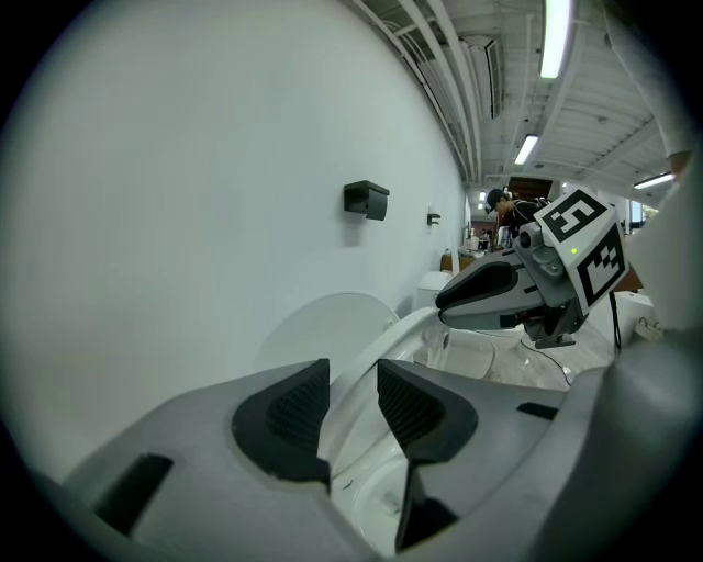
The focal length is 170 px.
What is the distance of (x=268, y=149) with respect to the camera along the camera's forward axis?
0.35 metres

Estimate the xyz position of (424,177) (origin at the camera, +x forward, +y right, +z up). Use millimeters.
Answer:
(1222, 643, 879)

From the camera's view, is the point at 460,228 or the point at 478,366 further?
the point at 460,228

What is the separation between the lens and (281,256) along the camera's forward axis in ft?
1.50

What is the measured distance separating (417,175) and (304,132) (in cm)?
102.9

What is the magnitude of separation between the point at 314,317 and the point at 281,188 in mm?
391

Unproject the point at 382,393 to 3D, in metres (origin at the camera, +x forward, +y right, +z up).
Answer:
(0.089, 0.020, -0.070)

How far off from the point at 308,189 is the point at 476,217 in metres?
6.98

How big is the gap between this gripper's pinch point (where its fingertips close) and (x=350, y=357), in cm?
17.8

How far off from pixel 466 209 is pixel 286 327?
231.04 inches

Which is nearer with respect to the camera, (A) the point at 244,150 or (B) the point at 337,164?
(A) the point at 244,150

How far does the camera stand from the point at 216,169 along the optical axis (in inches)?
10.97

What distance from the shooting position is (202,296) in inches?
12.28

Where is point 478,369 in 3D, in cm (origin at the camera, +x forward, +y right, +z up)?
(77.6, 77.1, -53.9)

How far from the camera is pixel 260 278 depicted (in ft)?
1.38

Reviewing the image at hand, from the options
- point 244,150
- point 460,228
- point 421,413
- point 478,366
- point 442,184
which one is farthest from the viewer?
point 460,228

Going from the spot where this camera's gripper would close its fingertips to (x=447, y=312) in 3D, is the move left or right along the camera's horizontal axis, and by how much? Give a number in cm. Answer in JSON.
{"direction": "right", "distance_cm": 9.4}

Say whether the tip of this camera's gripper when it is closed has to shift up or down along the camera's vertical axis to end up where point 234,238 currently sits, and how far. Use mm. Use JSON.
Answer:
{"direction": "up", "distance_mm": 153}

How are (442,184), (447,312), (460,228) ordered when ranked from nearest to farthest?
(447,312), (442,184), (460,228)

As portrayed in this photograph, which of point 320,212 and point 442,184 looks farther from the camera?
point 442,184

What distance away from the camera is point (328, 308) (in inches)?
9.35

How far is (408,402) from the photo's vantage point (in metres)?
0.07

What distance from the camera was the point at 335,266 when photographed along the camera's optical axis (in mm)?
630

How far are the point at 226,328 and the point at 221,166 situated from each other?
401 mm

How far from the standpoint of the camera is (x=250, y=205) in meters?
0.36

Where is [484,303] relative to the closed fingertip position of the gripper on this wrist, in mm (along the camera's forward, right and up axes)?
(21, 120, 31)

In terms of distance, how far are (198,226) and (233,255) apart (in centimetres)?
10.6
